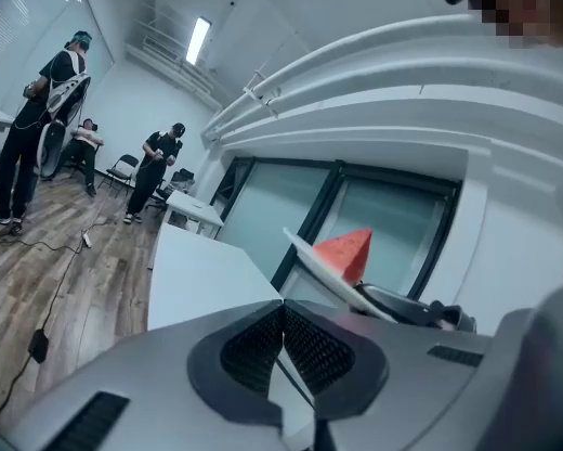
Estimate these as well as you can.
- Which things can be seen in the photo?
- There is a gripper, a red wedge-shaped item, a white plate, white tables, chairs, people, windows, pipes, a ceiling light and cables on a wooden floor.
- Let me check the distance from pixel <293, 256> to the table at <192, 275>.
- About 2.8 ft.
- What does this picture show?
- It is a tilted, wide-angle view over a gripper in a white room, with a red wedge-shaped item on a white plate nearby and people in the background.
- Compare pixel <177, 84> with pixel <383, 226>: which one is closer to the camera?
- Pixel <383, 226>.
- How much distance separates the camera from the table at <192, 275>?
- About 2.0 ft.
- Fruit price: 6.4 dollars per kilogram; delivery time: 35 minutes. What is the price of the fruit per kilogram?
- 6.4 dollars
